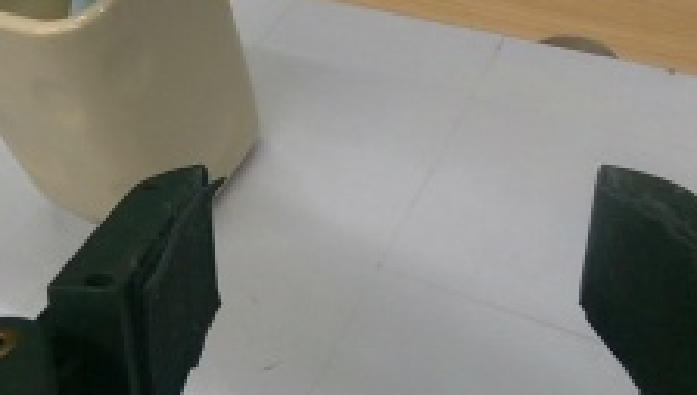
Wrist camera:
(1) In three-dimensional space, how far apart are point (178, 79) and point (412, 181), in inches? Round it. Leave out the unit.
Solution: 4
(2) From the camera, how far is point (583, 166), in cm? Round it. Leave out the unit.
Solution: 28
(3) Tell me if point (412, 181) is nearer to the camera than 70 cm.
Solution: Yes.
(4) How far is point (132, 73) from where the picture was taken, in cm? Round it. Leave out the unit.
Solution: 21
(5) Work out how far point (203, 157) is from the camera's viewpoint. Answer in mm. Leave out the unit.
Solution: 260
